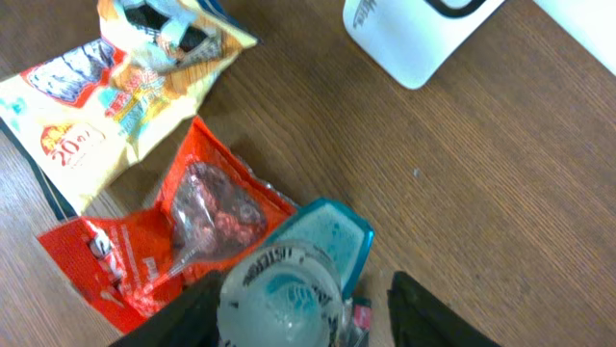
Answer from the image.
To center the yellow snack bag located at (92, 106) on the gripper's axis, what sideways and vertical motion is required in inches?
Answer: The in-plane displacement between the gripper axis and the yellow snack bag amounts to 6.2 inches to the left and 0.8 inches up.
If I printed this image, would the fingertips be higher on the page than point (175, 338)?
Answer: Yes.
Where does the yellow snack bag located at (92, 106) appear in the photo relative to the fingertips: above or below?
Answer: In the photo, the yellow snack bag located at (92, 106) is above the fingertips.
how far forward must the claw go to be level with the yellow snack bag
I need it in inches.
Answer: Along where the gripper points, the separation between its tips and the yellow snack bag is 6.1 inches.
